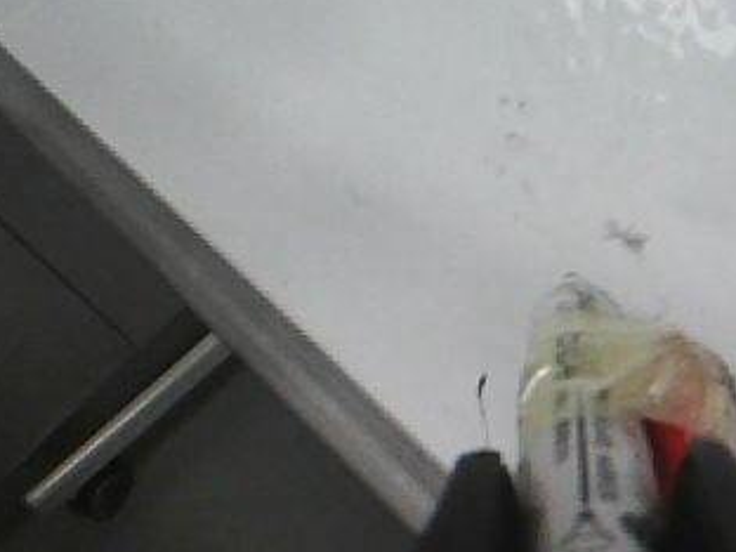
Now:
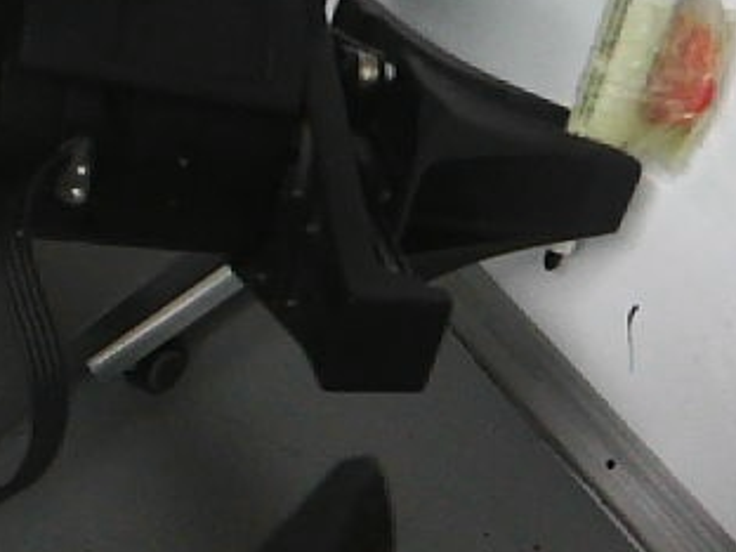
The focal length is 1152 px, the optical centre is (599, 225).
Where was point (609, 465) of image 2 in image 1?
hidden
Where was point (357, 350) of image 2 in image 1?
moved
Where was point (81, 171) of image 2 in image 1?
moved
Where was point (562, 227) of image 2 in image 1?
moved
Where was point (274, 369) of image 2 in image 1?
[224, 478]
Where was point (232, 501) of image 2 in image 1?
out of view
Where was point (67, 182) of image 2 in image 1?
moved
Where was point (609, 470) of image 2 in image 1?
out of view
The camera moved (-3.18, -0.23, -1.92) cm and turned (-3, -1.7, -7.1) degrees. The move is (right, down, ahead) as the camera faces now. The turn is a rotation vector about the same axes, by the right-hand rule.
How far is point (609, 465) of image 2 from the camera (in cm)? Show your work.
Match in image 1: hidden, so can't triangulate
Depth by eye ≈ 30.5 cm
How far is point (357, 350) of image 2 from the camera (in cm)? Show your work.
Match in image 1: it moved, so can't triangulate
Depth by eye ≈ 20.1 cm
